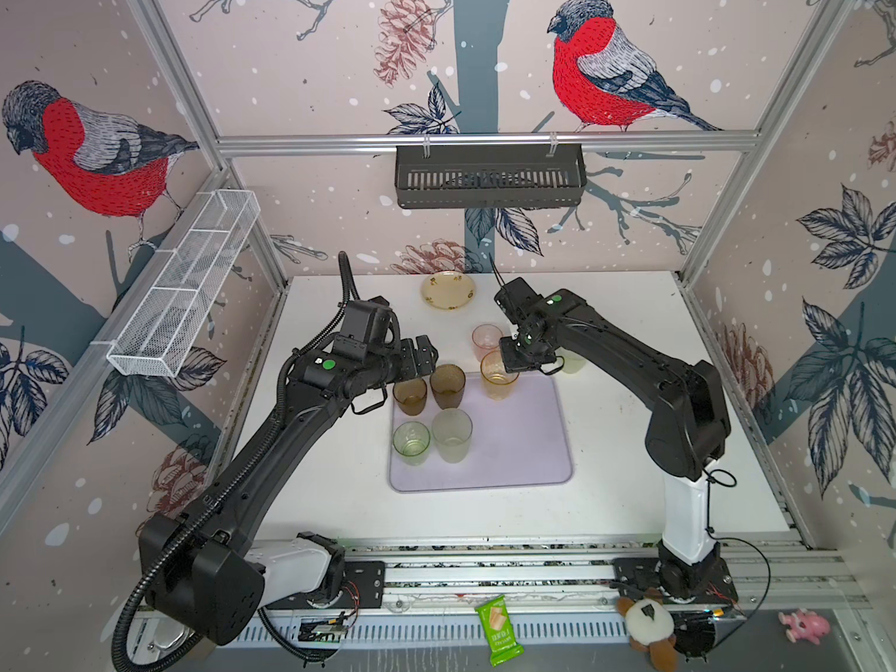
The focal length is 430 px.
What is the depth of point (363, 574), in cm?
74.9
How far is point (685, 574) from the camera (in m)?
0.65
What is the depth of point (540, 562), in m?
0.78
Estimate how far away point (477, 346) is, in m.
0.99
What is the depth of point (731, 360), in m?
1.08
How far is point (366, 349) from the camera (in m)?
0.58
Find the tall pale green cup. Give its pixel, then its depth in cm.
(452, 436), 90.7 cm
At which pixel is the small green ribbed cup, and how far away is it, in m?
(411, 440), 0.905 m
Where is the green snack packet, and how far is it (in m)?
(495, 619), 0.700 m
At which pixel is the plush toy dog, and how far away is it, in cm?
(650, 621), 68.1 cm
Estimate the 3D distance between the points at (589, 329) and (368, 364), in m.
0.32
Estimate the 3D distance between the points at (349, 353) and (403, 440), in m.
0.38
